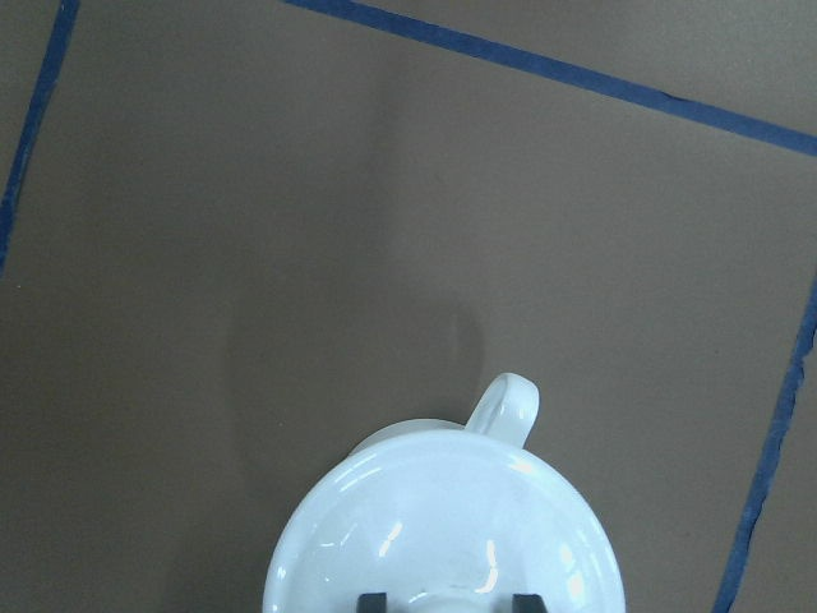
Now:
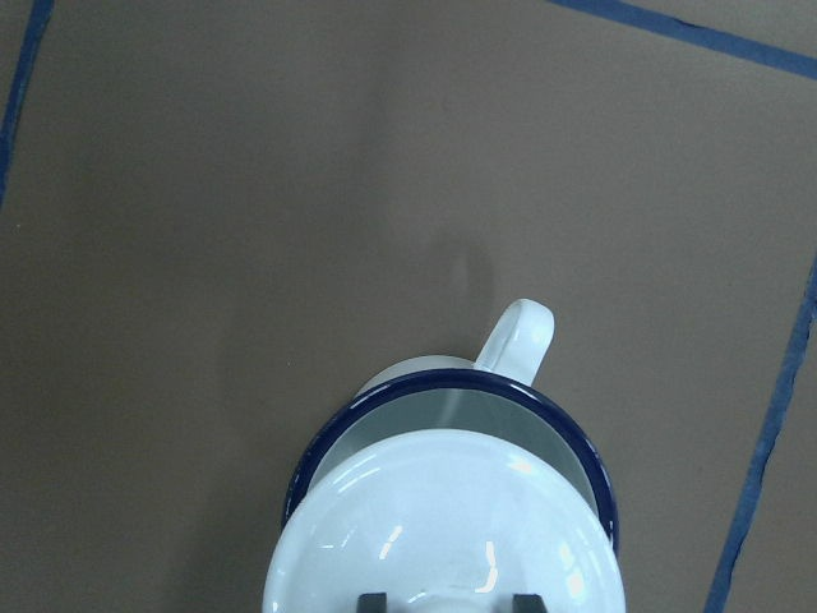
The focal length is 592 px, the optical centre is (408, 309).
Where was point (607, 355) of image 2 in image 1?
[595, 420]
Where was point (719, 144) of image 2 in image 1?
[705, 214]
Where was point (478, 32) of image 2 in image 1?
[470, 104]
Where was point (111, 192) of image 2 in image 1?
[110, 254]
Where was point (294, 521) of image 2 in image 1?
moved
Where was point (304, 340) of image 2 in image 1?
[296, 401]
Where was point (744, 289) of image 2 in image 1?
[731, 356]
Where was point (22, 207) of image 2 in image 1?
[23, 268]
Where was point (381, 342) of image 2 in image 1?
[372, 404]
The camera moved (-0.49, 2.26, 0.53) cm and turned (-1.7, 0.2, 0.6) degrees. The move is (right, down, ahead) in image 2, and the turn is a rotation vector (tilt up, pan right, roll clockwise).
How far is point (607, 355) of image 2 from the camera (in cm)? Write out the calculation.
Same point in image 1: (595, 420)
Lens distortion: small
Without the rotation = (595, 420) rotated by (1.7, -0.2, -0.6) degrees = (593, 400)
Shift in y = 400 − 355 = 45 px
Pixels from centre = 400 − 309 = 91 px
Depth = (focal length × move down − pixels from centre × move ahead) / shift = (592 × 2.26 − 91 × 0.53) / 45 = (1337.92 − 48.23) / 45 = 1289.69 / 45 = 28.7 cm
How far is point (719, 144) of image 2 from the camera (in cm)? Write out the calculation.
Same point in image 1: (705, 214)
Lens distortion: small
Without the rotation = (705, 214) rotated by (1.7, -0.2, -0.6) degrees = (703, 193)
Shift in y = 193 − 144 = 49 px
Pixels from centre = 193 − 309 = -116 px
Depth = (focal length × move down − pixels from centre × move ahead) / shift = (592 × 2.26 − (-116) × 0.53) / 49 = (1337.92 − (-61.48)) / 49 = 1399.4 / 49 = 28.6 cm
